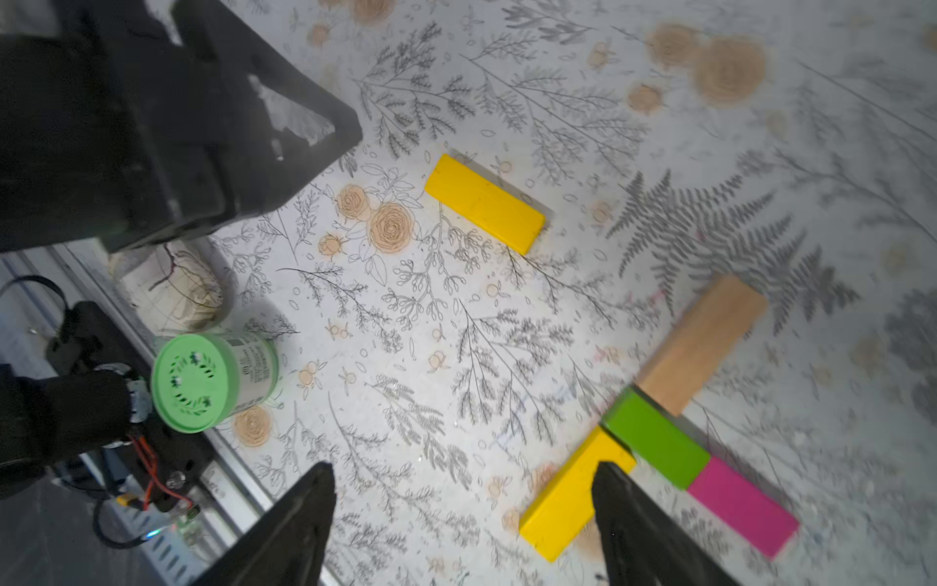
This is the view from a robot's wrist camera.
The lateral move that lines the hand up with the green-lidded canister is 19.8 cm left.
